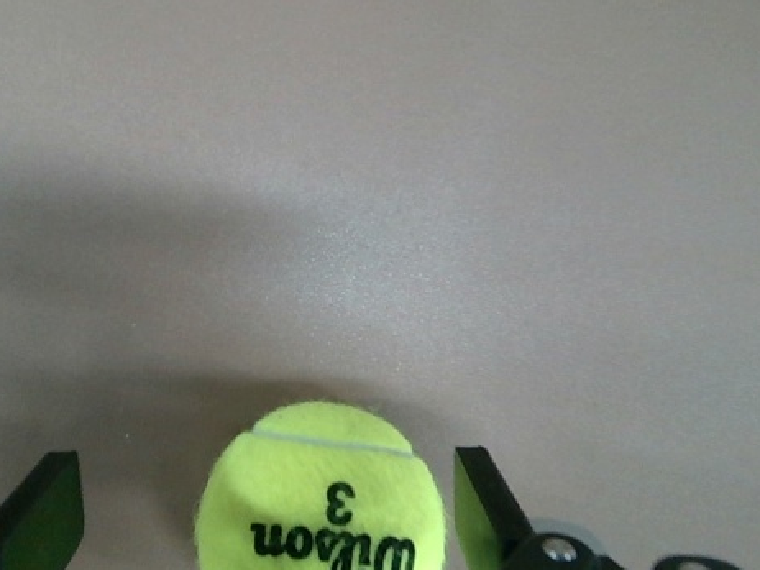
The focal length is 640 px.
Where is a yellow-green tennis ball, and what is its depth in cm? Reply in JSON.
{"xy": [319, 531], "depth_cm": 15.1}
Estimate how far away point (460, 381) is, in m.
0.213
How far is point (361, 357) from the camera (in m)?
0.209
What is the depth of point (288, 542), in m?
0.150
